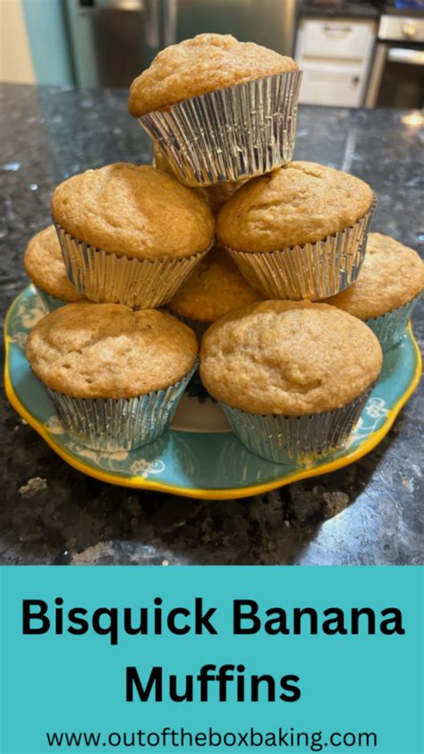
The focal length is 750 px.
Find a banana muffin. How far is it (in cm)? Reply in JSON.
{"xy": [290, 376], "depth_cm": 31.3}
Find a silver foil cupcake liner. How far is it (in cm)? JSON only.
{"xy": [230, 130], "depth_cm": 32.1}
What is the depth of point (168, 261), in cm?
32.6
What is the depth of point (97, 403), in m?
0.319
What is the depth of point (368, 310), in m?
0.346
